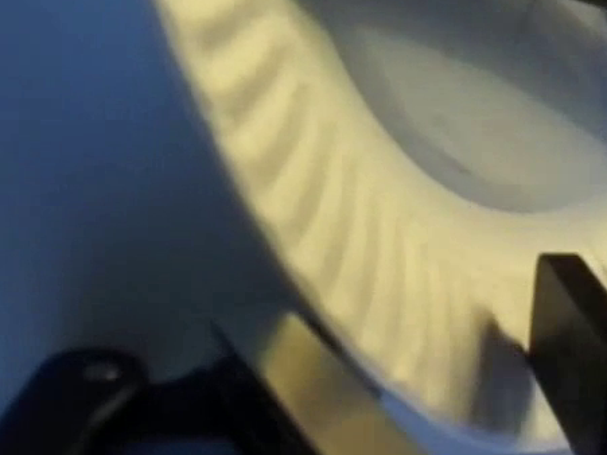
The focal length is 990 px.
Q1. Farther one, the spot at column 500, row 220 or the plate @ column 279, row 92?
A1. spot at column 500, row 220

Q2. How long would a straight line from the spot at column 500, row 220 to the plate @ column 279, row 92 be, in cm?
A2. 6.8

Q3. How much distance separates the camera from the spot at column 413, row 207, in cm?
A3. 15.3

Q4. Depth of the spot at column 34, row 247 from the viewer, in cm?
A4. 12.2

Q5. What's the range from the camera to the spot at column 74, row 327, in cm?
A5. 12.8

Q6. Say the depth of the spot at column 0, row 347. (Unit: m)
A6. 0.121

